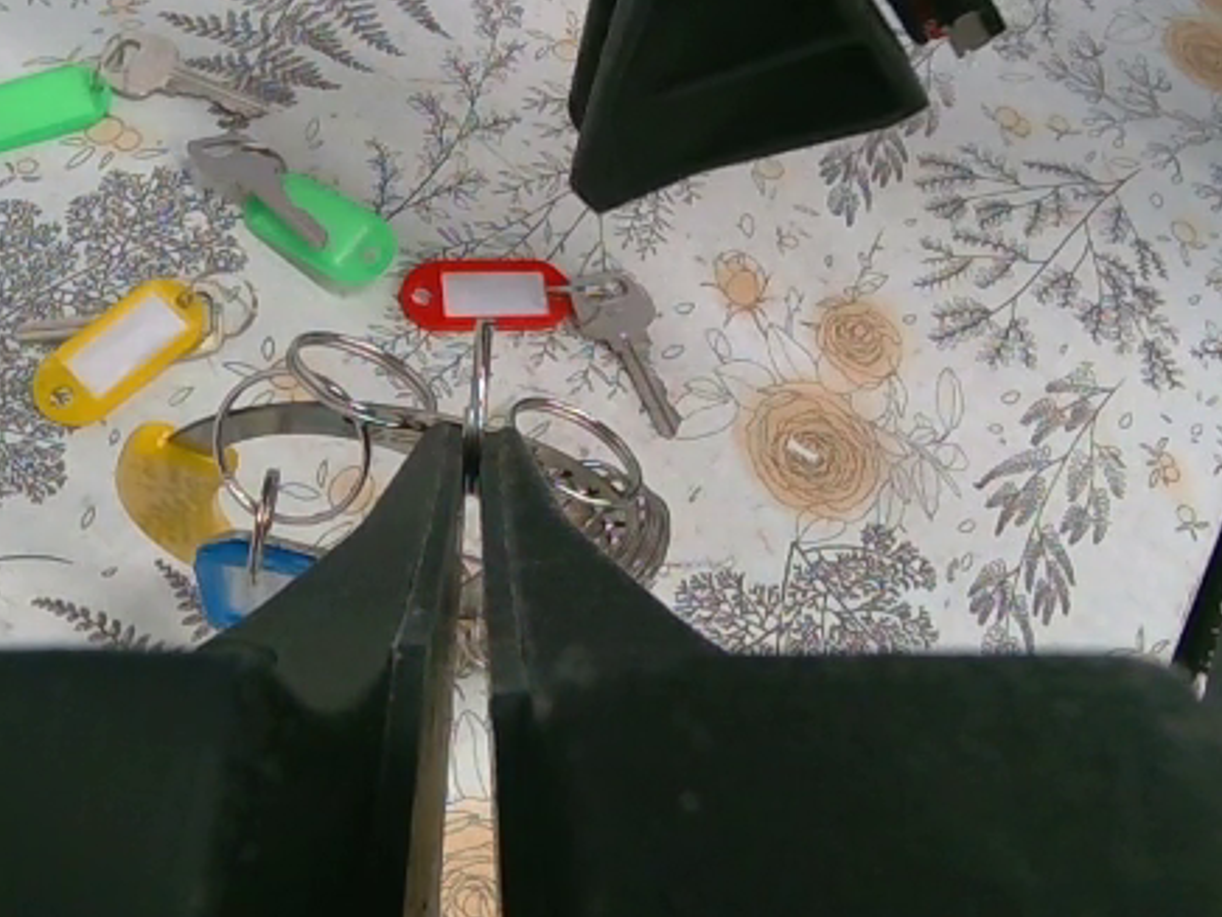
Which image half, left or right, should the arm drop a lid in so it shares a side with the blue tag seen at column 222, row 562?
left

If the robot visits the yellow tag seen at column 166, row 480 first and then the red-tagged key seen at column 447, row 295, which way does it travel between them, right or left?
right

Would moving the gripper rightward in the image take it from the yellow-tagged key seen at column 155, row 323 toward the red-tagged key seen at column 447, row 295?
yes

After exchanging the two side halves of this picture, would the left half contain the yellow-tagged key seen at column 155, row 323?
no

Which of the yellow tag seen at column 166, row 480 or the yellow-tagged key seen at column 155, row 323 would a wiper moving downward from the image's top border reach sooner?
the yellow-tagged key

